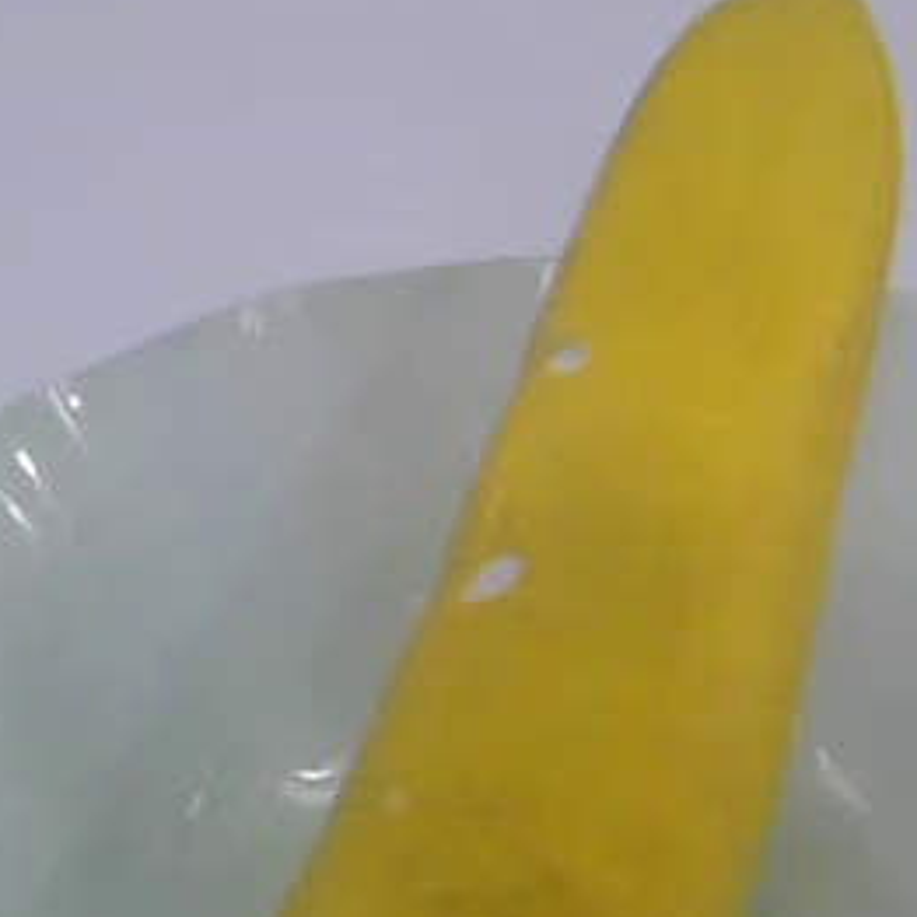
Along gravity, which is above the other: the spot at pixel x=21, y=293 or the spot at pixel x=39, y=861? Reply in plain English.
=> Of the spot at pixel x=21, y=293 and the spot at pixel x=39, y=861, the spot at pixel x=39, y=861 is higher.
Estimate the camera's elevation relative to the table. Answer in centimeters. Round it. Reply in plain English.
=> The camera is 21 cm above the table.
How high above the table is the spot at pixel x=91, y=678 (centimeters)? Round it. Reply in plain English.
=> The spot at pixel x=91, y=678 is 3 cm above the table.
